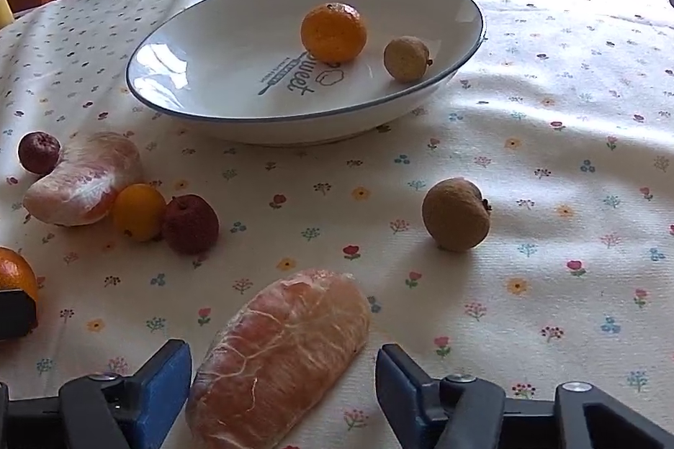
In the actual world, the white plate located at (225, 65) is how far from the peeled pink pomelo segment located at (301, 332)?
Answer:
about 22.9 centimeters
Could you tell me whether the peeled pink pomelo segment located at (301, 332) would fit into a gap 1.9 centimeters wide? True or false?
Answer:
false
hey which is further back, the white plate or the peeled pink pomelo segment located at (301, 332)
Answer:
the white plate
